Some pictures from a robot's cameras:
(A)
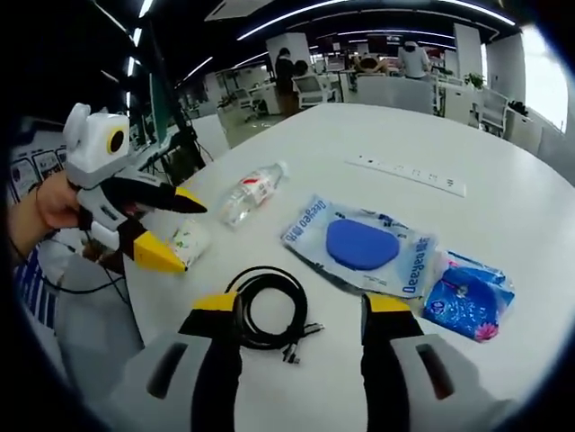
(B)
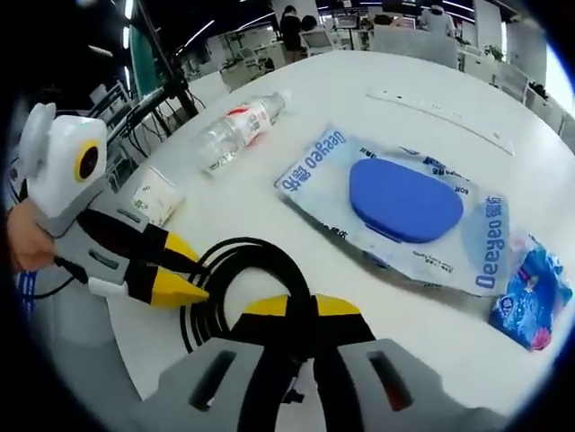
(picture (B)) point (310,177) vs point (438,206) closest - point (438,206)
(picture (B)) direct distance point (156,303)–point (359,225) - 159 mm
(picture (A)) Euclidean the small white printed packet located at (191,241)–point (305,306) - 209 mm
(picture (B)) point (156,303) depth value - 91 mm
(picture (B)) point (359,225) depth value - 137 mm
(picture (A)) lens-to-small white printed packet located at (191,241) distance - 277 mm
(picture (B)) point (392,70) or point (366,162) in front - point (366,162)
